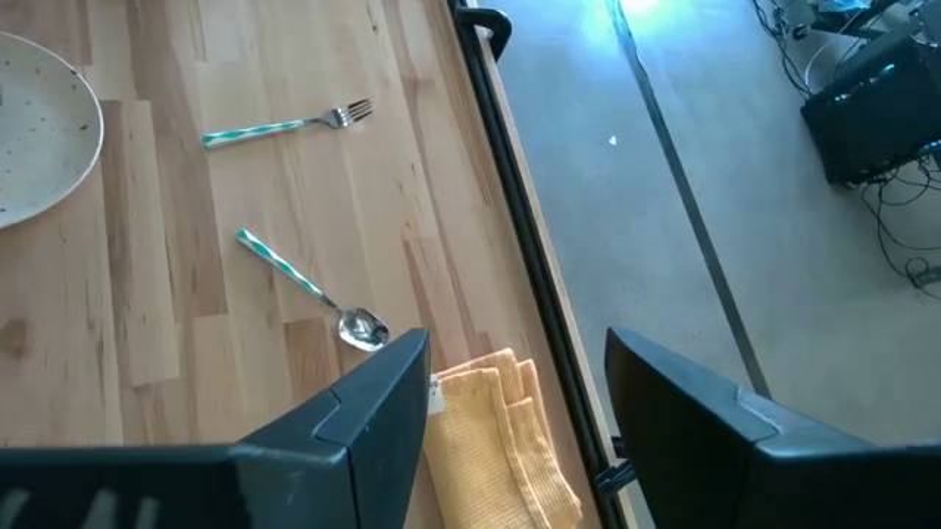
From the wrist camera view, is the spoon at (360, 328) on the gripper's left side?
yes
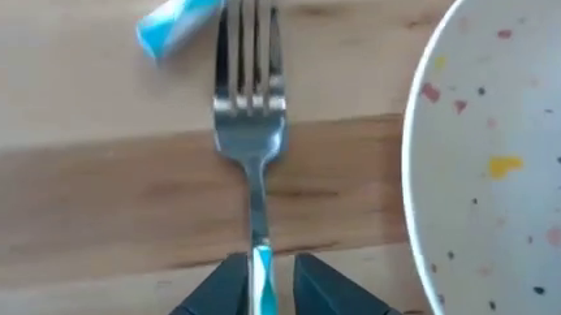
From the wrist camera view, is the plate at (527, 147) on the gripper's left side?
no
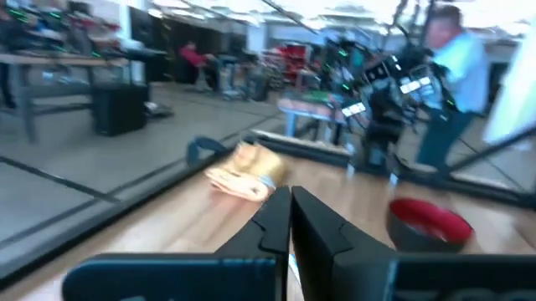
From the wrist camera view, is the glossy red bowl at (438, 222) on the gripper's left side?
no
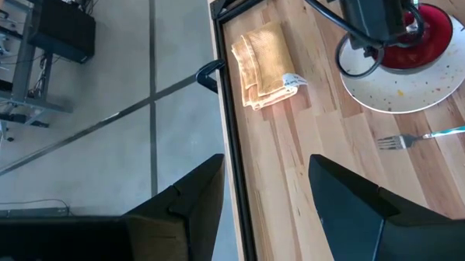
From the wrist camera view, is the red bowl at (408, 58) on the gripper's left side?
no
